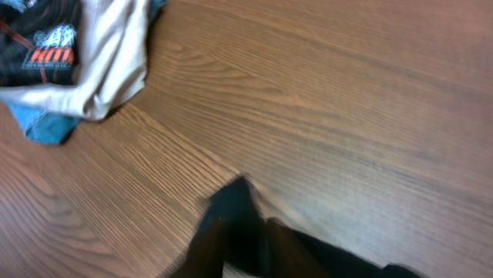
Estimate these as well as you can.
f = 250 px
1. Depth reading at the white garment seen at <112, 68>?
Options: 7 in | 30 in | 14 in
14 in
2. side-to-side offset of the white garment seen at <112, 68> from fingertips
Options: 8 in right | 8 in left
8 in left
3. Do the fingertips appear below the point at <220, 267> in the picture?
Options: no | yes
no
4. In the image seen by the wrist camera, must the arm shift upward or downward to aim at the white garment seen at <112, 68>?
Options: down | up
up
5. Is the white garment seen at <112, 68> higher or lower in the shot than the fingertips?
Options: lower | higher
higher
